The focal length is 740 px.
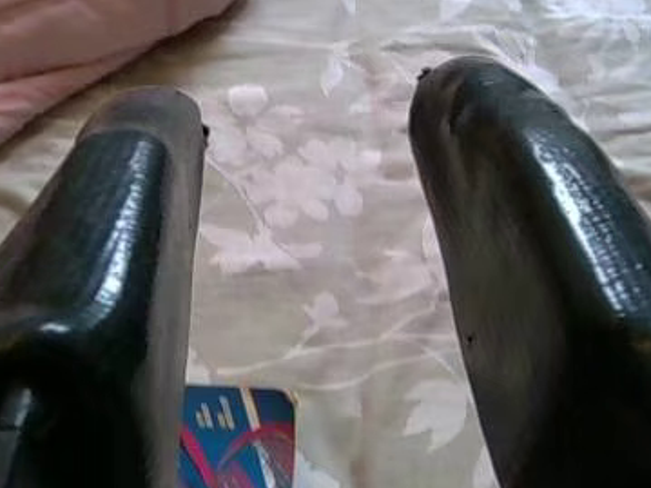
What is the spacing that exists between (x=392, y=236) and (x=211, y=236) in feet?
0.355

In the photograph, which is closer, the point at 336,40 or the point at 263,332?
the point at 263,332

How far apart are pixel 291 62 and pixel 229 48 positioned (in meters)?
0.046

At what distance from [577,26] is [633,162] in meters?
0.130

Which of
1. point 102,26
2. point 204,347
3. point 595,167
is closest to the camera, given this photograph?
point 595,167

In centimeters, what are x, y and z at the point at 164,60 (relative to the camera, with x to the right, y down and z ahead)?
(-11.4, -12.9, 51.0)

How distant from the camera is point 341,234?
0.439 m

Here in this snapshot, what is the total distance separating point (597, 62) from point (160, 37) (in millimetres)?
309

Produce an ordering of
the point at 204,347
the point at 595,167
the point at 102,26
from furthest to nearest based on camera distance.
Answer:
the point at 102,26 > the point at 204,347 > the point at 595,167

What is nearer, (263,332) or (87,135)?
(87,135)

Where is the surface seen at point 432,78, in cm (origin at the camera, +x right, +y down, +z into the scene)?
(1.4, -2.1, 9.4)

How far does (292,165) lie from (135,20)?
0.146 metres

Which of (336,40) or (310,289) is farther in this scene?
(336,40)

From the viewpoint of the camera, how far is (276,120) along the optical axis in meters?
0.486

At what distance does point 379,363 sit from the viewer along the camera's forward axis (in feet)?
1.304

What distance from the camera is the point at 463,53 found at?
52.4 cm

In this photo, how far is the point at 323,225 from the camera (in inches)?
17.43

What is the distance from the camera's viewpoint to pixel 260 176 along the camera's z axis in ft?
1.508

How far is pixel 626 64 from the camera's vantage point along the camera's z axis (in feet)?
1.709

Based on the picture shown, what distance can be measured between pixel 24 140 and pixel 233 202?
0.146m

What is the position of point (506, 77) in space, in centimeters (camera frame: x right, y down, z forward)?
(2.1, -1.9, 8.4)

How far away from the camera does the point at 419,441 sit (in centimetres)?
37.5

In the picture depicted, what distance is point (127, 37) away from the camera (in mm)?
484
